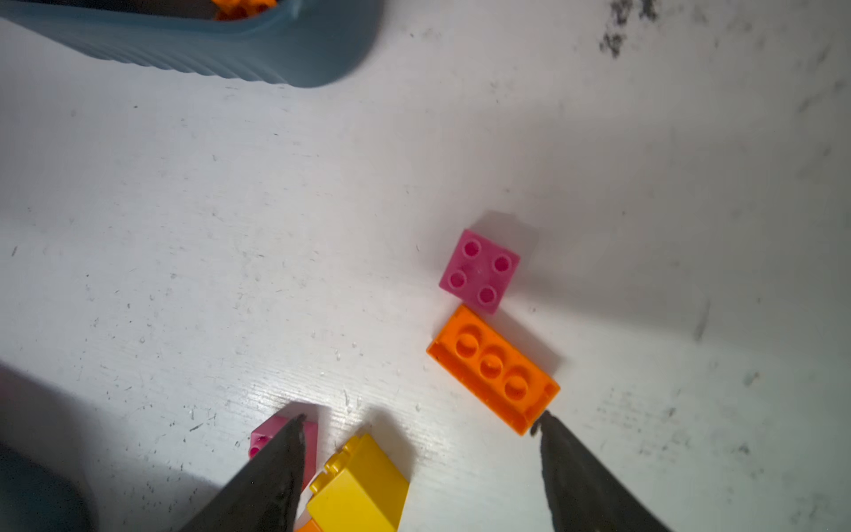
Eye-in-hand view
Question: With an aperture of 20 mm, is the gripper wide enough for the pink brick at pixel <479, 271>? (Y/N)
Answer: N

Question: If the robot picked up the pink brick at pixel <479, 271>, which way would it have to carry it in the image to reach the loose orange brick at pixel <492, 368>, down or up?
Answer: down

